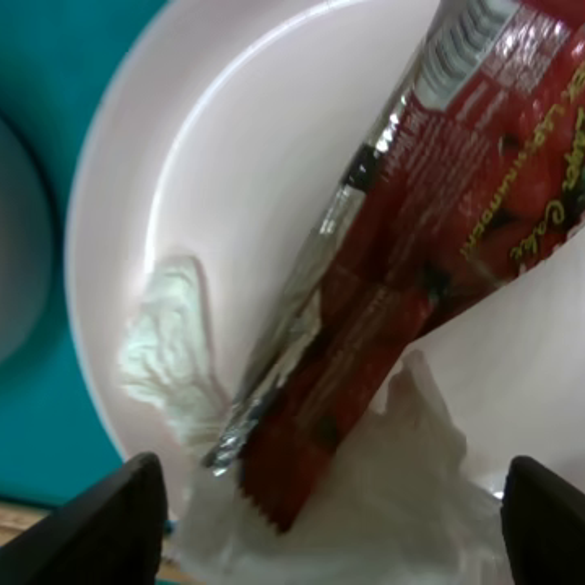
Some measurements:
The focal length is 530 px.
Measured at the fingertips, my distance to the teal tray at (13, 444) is 143 mm.
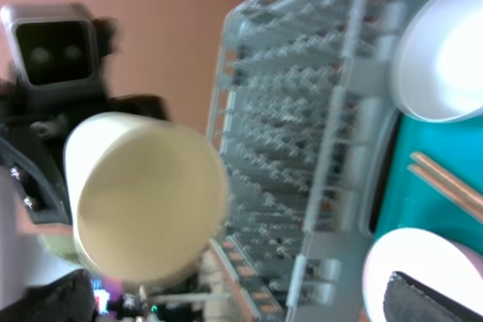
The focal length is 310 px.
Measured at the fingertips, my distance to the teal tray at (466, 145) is 293 mm.
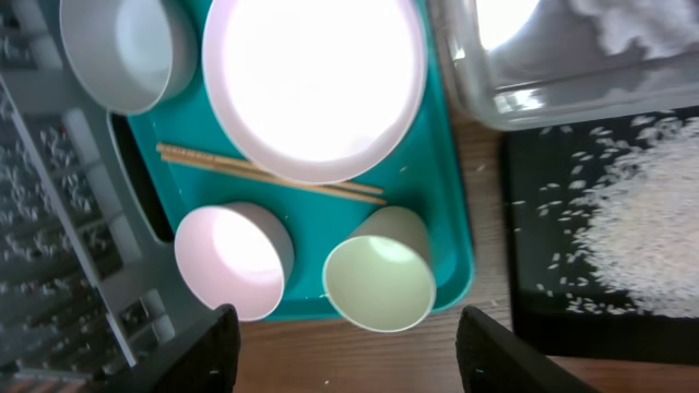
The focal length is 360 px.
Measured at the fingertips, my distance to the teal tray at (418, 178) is 212 mm.
